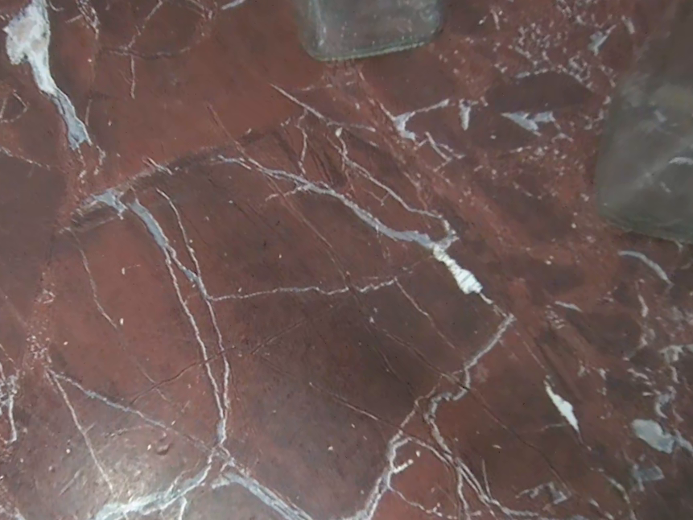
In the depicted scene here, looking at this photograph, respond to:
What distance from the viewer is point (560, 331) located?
187mm

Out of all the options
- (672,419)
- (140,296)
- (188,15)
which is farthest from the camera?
(188,15)

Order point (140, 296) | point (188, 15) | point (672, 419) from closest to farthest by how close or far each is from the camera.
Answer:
point (672, 419), point (140, 296), point (188, 15)

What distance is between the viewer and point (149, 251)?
20.4 cm

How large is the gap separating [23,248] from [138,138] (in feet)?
0.202

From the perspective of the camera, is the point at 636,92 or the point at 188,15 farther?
the point at 188,15

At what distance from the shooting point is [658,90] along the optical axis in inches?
7.96

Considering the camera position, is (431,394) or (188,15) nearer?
(431,394)

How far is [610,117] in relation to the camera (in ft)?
0.661

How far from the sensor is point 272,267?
0.653 feet

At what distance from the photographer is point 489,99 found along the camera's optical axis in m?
0.207

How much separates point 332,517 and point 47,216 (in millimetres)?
155

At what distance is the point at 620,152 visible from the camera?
19.8 centimetres

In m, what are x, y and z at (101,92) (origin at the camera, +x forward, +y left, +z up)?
(0.221, 0.101, 0.063)

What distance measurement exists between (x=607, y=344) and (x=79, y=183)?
0.663ft

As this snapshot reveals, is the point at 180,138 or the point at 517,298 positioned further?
the point at 180,138

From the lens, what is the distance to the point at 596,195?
0.196 metres

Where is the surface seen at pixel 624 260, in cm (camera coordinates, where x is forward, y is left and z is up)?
(19.0, -9.1, -0.1)

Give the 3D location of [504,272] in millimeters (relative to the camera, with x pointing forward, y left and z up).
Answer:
(192, -53, -5)

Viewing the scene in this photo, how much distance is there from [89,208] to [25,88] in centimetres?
5.9

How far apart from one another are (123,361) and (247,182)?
0.258 ft

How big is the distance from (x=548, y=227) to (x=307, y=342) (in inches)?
3.57

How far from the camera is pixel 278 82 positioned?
21.5 cm
